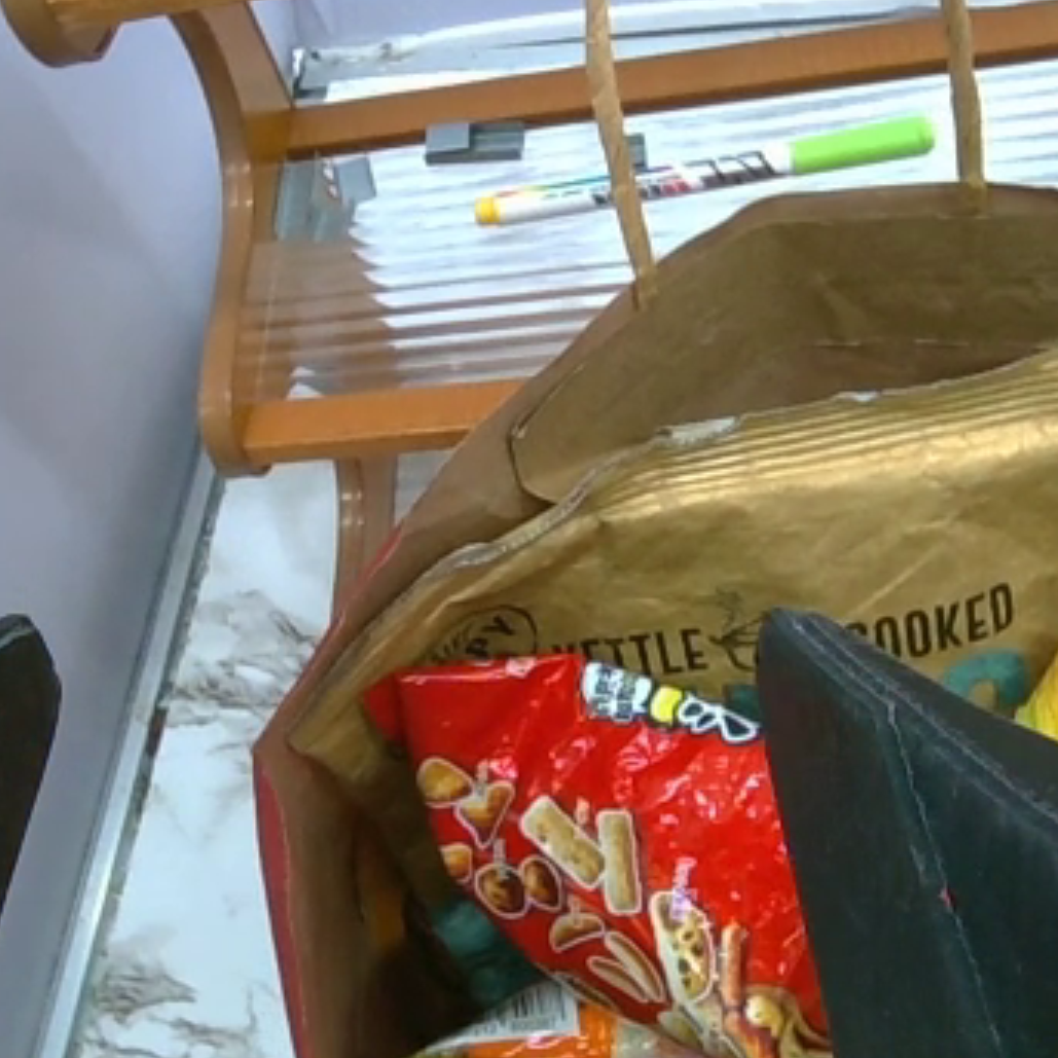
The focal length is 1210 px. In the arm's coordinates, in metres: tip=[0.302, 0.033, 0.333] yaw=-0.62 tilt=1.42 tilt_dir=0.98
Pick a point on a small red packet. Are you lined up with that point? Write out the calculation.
Small red packet: pixel (606, 809)
Going straight down, the gripper lands at: (547, 858)
Error right in the image ≈ 0.013 m
Error up in the image ≈ 0.007 m
Image right, in the arm's axes = (cos(yaw), sin(yaw)) = (cos(-0.62), sin(-0.62)) = (0.814, -0.581)
Image up, in the arm's axes = (-sin(yaw), cos(yaw)) = (0.581, 0.814)
Move = error right × image right + error up × image up = 0.013 × (0.814, -0.581) + 0.007 × (0.581, 0.814) = (0.015, -0.002) m
Goal = tip + move = (0.302, 0.033) + (0.015, -0.002) = (0.317, 0.031) m
Distance to move = √(0.015² + (-0.002)²) = 0.015 m
Lined up (within 0.02 m)? 0.015 < 0.02, so yes
